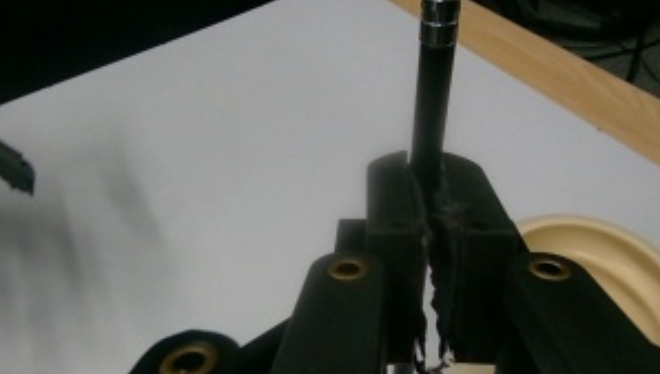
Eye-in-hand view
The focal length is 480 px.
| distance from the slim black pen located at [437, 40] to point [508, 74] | 440 millimetres |
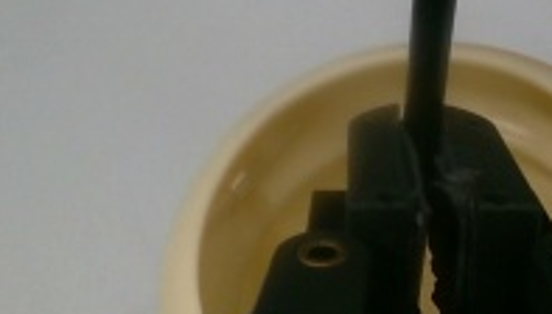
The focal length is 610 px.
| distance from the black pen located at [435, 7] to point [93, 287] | 193 millimetres |
